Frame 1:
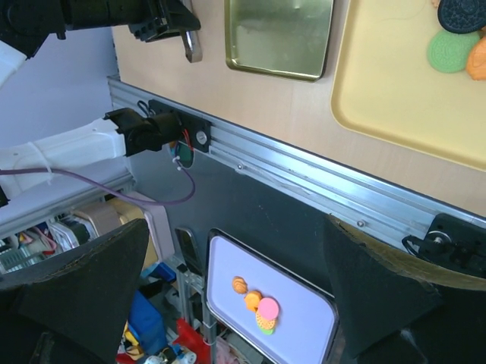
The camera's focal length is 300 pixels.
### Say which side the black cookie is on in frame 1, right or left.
Right

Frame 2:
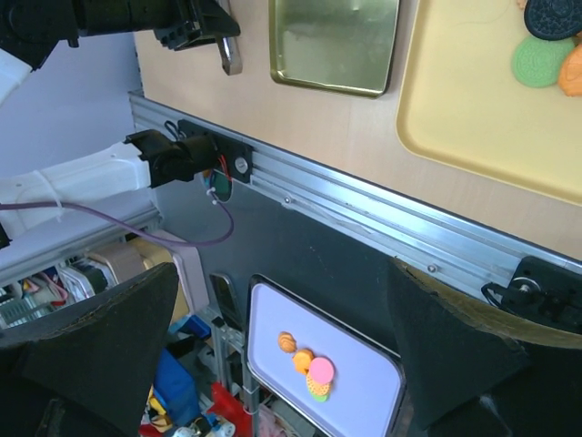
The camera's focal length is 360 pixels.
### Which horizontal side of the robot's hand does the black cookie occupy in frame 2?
Right

